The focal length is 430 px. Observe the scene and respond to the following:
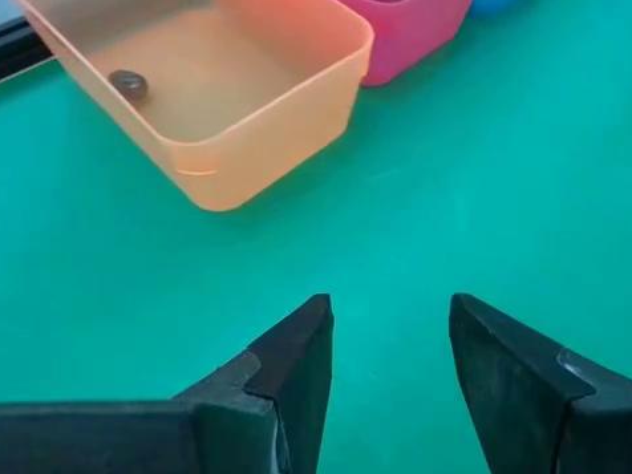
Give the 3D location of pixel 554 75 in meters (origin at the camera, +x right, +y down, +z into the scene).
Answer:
(0.183, -0.125, 0.315)

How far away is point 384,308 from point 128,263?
5.32 inches

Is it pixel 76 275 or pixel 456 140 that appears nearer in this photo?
pixel 76 275

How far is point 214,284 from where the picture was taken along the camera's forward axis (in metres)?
0.226

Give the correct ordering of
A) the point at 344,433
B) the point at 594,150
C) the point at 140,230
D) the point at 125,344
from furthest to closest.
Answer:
the point at 594,150 > the point at 140,230 > the point at 125,344 > the point at 344,433

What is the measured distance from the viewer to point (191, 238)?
24.0cm

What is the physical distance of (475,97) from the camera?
300 millimetres

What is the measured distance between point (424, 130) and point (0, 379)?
0.264 meters

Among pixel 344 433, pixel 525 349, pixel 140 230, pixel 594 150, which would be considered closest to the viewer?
pixel 525 349

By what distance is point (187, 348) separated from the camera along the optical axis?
209 mm

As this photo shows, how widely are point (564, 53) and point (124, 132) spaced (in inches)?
13.12

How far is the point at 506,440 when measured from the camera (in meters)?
0.074

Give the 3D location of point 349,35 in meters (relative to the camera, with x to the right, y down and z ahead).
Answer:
(0.019, -0.112, 0.238)

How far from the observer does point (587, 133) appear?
0.284 metres

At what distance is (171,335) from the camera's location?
0.212 m

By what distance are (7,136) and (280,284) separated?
0.643 ft

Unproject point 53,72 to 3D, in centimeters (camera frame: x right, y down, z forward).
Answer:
(-17.6, -11.1, 30.4)

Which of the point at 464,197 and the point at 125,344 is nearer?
the point at 125,344

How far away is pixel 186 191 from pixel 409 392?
0.496ft

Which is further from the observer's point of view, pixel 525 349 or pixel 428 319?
pixel 428 319

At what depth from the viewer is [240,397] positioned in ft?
0.197

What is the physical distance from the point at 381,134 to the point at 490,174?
74mm

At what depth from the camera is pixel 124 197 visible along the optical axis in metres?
0.253
